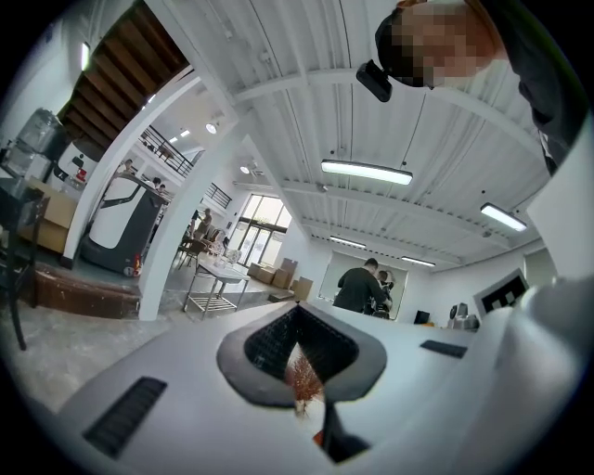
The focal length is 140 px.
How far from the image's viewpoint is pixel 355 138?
148.8cm

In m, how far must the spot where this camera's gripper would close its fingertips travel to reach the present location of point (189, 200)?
1.642

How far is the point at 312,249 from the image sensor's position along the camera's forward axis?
5440 millimetres

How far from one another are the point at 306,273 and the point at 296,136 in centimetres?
453.1

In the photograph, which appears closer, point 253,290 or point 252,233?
point 253,290

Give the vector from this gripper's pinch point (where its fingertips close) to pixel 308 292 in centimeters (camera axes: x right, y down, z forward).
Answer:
(45.6, 220.0, 505.6)

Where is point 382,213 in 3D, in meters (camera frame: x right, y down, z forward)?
(1.871, -0.450, 2.746)

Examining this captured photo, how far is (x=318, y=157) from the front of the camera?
2.000 m

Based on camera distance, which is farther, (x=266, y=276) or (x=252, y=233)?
(x=252, y=233)

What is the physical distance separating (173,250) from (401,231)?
4.372 m

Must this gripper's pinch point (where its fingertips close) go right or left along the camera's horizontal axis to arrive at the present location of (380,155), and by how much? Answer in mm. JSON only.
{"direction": "right", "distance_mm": 1116}

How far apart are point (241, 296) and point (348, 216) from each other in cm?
297.7

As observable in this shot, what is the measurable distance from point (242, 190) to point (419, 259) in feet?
25.466

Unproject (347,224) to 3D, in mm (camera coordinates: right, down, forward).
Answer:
(1473, -278, 3907)

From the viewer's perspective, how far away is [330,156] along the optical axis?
1917 mm

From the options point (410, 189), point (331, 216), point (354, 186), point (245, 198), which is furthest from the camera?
point (245, 198)

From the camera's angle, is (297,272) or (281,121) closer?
(281,121)

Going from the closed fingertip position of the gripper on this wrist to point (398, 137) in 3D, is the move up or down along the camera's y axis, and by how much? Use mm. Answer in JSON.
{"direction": "up", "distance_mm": 1179}

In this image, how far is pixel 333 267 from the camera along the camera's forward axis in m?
5.194

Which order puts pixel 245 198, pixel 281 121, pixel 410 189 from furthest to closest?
pixel 245 198 → pixel 410 189 → pixel 281 121

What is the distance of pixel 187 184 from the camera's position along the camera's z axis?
4.009 feet

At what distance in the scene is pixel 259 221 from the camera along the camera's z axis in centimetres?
593.5

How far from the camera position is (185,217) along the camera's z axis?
123.3 cm

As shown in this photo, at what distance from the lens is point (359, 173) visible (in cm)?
159.5

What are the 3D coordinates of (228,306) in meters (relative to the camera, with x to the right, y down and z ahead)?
(-1.057, 1.128, 1.922)

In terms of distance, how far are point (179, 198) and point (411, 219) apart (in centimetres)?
385.6

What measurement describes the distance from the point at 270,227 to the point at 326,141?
171.36 inches
